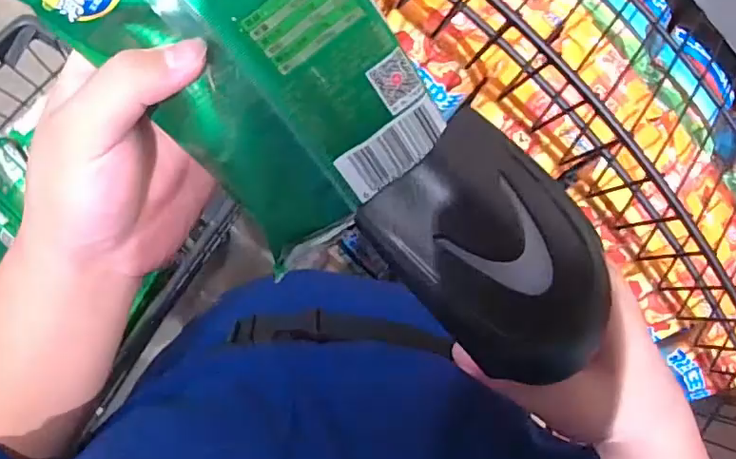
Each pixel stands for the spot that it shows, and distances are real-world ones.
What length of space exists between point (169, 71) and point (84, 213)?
0.201ft

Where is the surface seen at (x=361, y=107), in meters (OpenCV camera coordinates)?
(-0.001, -0.046, 0.221)

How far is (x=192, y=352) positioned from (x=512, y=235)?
20.2 cm

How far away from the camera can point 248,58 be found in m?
0.196

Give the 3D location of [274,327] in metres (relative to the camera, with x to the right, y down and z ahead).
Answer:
(-0.055, 0.057, 0.336)

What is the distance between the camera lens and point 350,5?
20.1cm

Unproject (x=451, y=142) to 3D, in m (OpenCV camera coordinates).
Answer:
(0.031, -0.032, 0.212)

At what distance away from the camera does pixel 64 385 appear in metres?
0.245

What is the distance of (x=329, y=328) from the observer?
33.2 cm

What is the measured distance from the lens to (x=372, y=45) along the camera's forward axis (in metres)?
0.211

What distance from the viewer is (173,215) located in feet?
0.762

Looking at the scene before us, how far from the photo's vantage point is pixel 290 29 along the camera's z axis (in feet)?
0.641

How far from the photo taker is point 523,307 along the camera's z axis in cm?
19.9

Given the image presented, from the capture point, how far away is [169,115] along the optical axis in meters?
0.214

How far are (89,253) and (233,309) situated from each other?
0.526 feet
